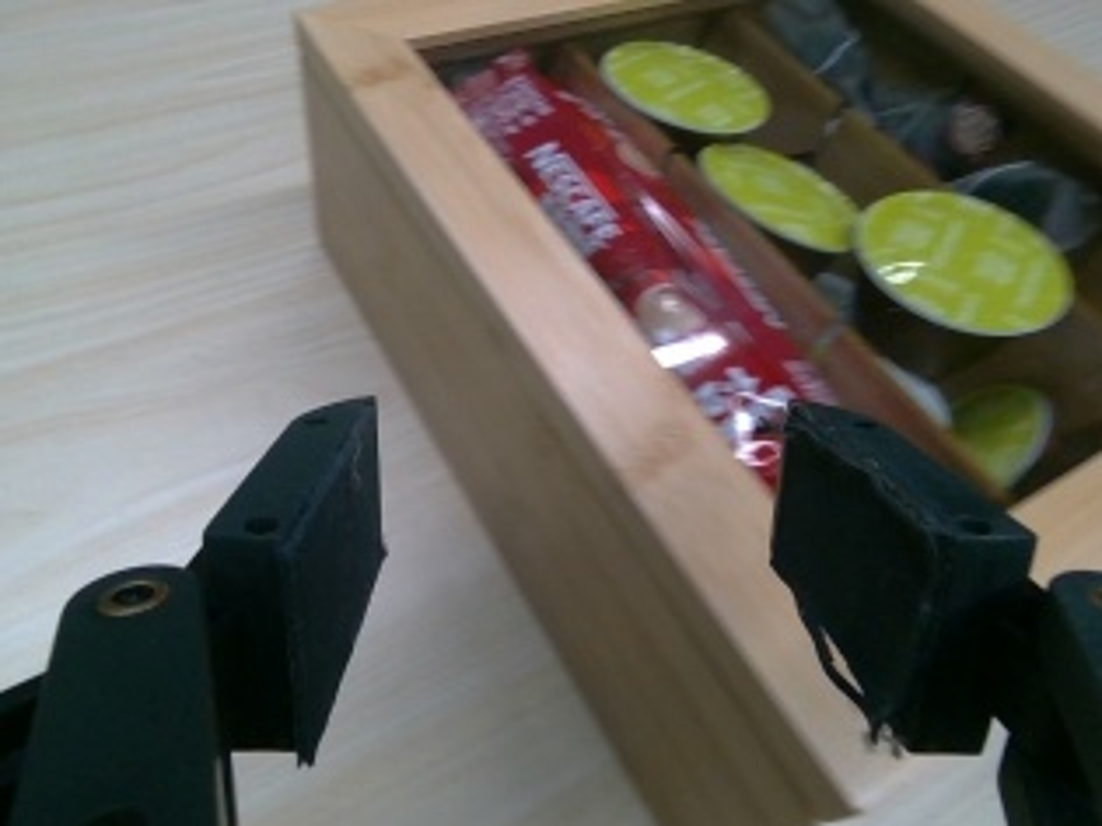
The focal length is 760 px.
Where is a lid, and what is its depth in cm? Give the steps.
Pixel: (673, 78)
Endpoints: (607, 56), (763, 119)
Apparent size = √((763 − 607)² + (119 − 56)²) = 168 px
True size ≈ 5.2 cm
Depth = focal length × true size ÷ apparent size = 760 × 5.2 ÷ 168 = 23.5 cm
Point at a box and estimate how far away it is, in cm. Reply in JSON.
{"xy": [624, 509], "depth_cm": 14.2}
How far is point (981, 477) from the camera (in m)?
0.16
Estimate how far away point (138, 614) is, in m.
0.06
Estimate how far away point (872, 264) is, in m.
0.19
